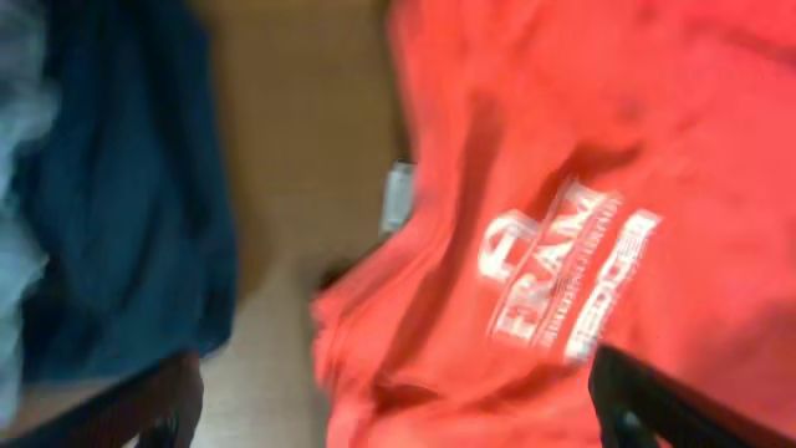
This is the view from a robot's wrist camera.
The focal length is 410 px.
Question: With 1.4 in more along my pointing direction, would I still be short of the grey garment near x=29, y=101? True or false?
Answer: True.

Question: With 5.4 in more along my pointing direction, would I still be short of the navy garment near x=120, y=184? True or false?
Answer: False.

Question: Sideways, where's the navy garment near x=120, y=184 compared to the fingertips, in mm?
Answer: 127 mm left.

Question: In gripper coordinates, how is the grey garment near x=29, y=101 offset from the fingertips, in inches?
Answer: 5.5 in left / 1.9 in up / 3.4 in forward.

